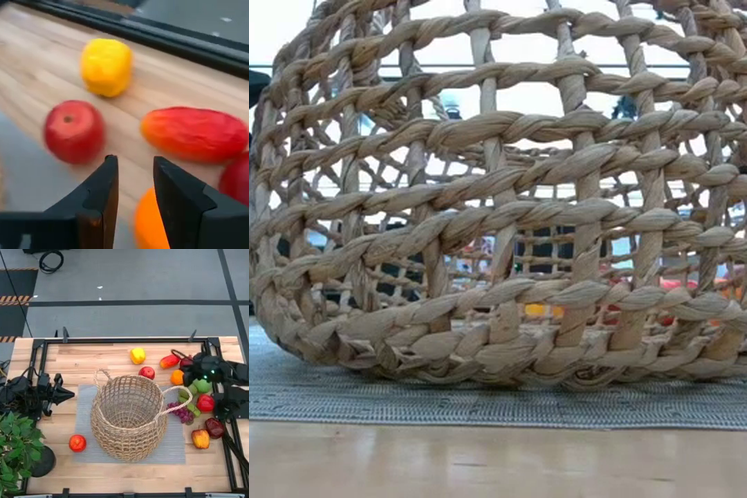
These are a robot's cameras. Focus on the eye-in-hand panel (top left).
[request] How far forward must the end effector still travel before its fingertips come level with the yellow pepper at (106, 66)?
a) 0.222 m
b) 0.158 m
[reply] a
[request] How far forward must the end effector still travel before its fingertips come level with the red apple at (73, 130)?
a) 0.140 m
b) 0.229 m
[reply] a
[request] How far forward must the end effector still travel before its fingertips come level with the orange-red pepper at (195, 133)?
a) 0.120 m
b) 0.217 m
[reply] a
[request] Tell me which way, left or right, the TCP should go for the red apple at (73, 130).
a) left
b) right
[reply] a
[request] In which direction and by how much should the end effector translate sideways to align with the orange-red pepper at (195, 133)?
a) right 0.070 m
b) left 0.070 m
[reply] a
[request] which way to nudge the arm for the yellow pepper at (106, 66), left or right
a) right
b) left
[reply] b
[request] Which vertical way does the arm shift, in its camera's picture, to aim straight at the yellow pepper at (106, 66)?
a) down
b) up
[reply] b
